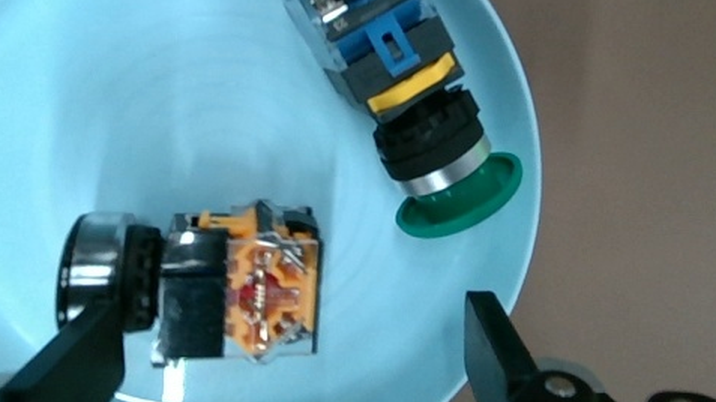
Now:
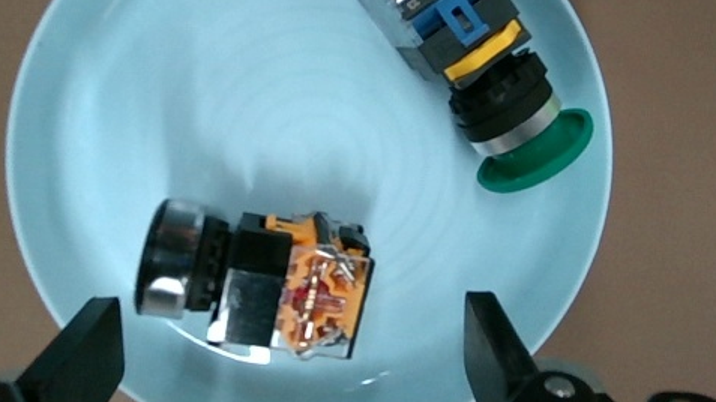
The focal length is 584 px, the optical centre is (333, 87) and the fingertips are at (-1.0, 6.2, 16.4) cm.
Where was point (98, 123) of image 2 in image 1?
out of view
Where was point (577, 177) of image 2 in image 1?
[501, 226]
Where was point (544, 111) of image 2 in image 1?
[472, 154]
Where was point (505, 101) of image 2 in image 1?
[431, 139]
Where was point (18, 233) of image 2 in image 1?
out of view
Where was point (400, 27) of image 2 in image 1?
[324, 48]
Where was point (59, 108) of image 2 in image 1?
out of view
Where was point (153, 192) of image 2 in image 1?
[38, 202]
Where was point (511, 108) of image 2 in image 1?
[436, 148]
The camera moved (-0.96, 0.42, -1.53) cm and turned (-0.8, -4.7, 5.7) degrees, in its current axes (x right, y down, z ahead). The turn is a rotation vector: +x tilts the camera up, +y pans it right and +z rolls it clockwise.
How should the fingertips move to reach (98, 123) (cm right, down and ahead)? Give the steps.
Same point in image 1: out of view, so can't triangulate
Depth ≈ 18.9 cm
Right of the camera = (x − centre x) × depth / focal length = (98 − 333) × 18.9 / 584 = -7.6 cm
Down from the camera = (y − centre y) × depth / focal length = (123 − 87) × 18.9 / 584 = 1.2 cm
From the fingertips = (right, down, depth) − fingertips = (-7.6, 1.2, 18.9) − (-1.0, 6.2, 16.4) = (-6.6, -5.0, 2.5) cm
Would closing now pinch that exact spot? no
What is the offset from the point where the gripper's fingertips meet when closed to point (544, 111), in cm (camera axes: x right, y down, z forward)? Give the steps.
Same point in image 1: (472, 154)
Lens distortion: small
With the camera's turn undone = (472, 154) rotated by (0.8, 4.7, -5.7) degrees = (529, 130)
Disparity in y = 130 − 111 = 19 px
Pixels from centre = 130 − 87 = 43 px
Depth = (focal length × move down − pixels from centre × move ahead) / disparity = (584 × 0.42 − 43 × (-1.53)) / 19 = (245.28 − (-65.79)) / 19 = 311.07 / 19 = 16.4 cm
Right of the camera = (x − centre x) × depth / focal length = (544 − 333) × 16.4 / 584 = 5.9 cm
Down from the camera = (y − centre y) × depth / focal length = (111 − 87) × 16.4 / 584 = 0.7 cm
From the fingertips = (right, down, depth) − fingertips = (5.9, 0.7, 16.4) − (-1.0, 6.2, 16.4) = (6.9, -5.5, 0.0) cm
Would closing now pinch that exact spot? no
